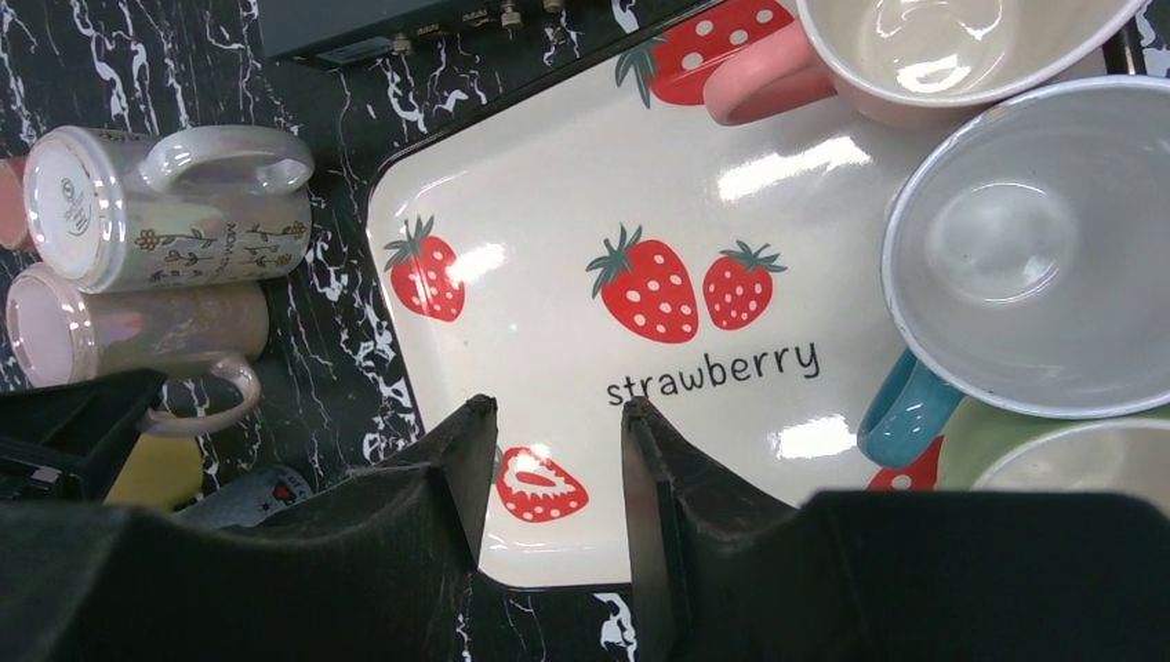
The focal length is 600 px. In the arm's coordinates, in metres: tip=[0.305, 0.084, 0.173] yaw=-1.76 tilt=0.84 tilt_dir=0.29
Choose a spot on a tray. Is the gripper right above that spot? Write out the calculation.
Tray: at (591, 173)
Spot straight below the gripper: (715, 328)
Error right in the image ≈ -0.064 m
Error up in the image ≈ 0.075 m
Image right, in the arm's axes = (cos(yaw), sin(yaw)) = (cos(-1.76), sin(-1.76)) = (-0.188, -0.982)
Image up, in the arm's axes = (-sin(yaw), cos(yaw)) = (0.982, -0.188)
Move = error right * image right + error up * image up = -0.064 * (-0.188, -0.982) + 0.075 * (0.982, -0.188) = (0.086, 0.049) m
Goal = tip + move = (0.305, 0.084) + (0.086, 0.049) = (0.391, 0.133) m
Distance to move = sqrt(0.086^2 + 0.049^2) = 0.099 m
Lined up (within 0.02 m)? 0.099 >= 0.02, so no
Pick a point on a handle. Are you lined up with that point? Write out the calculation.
Handle: at (915, 400)
Spot straight below the gripper: (715, 328)
Error right in the image ≈ 0.083 m
Error up in the image ≈ -0.007 m
Image right, in the arm's axes = (cos(yaw), sin(yaw)) = (cos(-1.76), sin(-1.76)) = (-0.188, -0.982)
Image up, in the arm's axes = (-sin(yaw), cos(yaw)) = (0.982, -0.188)
Move = error right * image right + error up * image up = 0.083 * (-0.188, -0.982) + (-0.007) * (0.982, -0.188) = (-0.022, -0.080) m
Goal = tip + move = (0.305, 0.084) + (-0.022, -0.080) = (0.283, 0.004) m
Distance to move = sqrt((-0.022)^2 + (-0.080)^2) = 0.083 m
Lined up (within 0.02 m)? 0.083 >= 0.02, so no
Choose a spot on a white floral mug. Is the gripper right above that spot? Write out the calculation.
White floral mug: at (177, 210)
Spot straight below the gripper: (715, 328)
Error right in the image ≈ -0.265 m
Error up in the image ≈ 0.060 m
Image right, in the arm's axes = (cos(yaw), sin(yaw)) = (cos(-1.76), sin(-1.76)) = (-0.188, -0.982)
Image up, in the arm's axes = (-sin(yaw), cos(yaw)) = (0.982, -0.188)
Move = error right * image right + error up * image up = -0.265 * (-0.188, -0.982) + 0.060 * (0.982, -0.188) = (0.109, 0.249) m
Goal = tip + move = (0.305, 0.084) + (0.109, 0.249) = (0.414, 0.333) m
Distance to move = sqrt(0.109^2 + 0.249^2) = 0.272 m
Lined up (within 0.02 m)? 0.272 >= 0.02, so no
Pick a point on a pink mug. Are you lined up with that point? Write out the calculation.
Pink mug: at (923, 61)
Spot straight below the gripper: (715, 328)
Error right in the image ≈ 0.081 m
Error up in the image ≈ 0.109 m
Image right, in the arm's axes = (cos(yaw), sin(yaw)) = (cos(-1.76), sin(-1.76)) = (-0.188, -0.982)
Image up, in the arm's axes = (-sin(yaw), cos(yaw)) = (0.982, -0.188)
Move = error right * image right + error up * image up = 0.081 * (-0.188, -0.982) + 0.109 * (0.982, -0.188) = (0.092, -0.100) m
Goal = tip + move = (0.305, 0.084) + (0.092, -0.100) = (0.397, -0.016) m
Distance to move = sqrt(0.092^2 + (-0.100)^2) = 0.136 m
Lined up (within 0.02 m)? 0.136 >= 0.02, so no
